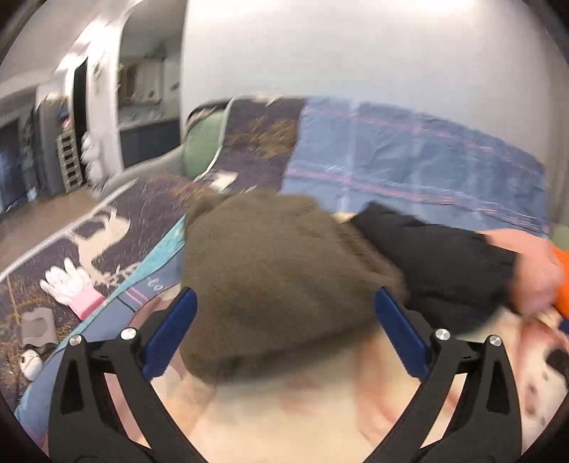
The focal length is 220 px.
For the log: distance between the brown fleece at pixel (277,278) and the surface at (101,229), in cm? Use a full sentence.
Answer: The brown fleece at pixel (277,278) and the surface at (101,229) sit about 53.2 centimeters from each other.
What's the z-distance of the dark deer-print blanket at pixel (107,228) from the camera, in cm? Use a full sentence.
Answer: Along the camera's viewing axis, the dark deer-print blanket at pixel (107,228) is 44.1 centimeters out.
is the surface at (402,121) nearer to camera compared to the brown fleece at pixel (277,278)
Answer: No
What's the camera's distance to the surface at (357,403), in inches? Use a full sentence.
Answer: The surface at (357,403) appears at a camera distance of 6.5 inches.
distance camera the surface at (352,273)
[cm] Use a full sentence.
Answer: Measured from the camera, the surface at (352,273) is 20.4 centimeters away.
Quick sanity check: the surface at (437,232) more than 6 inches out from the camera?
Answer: Yes
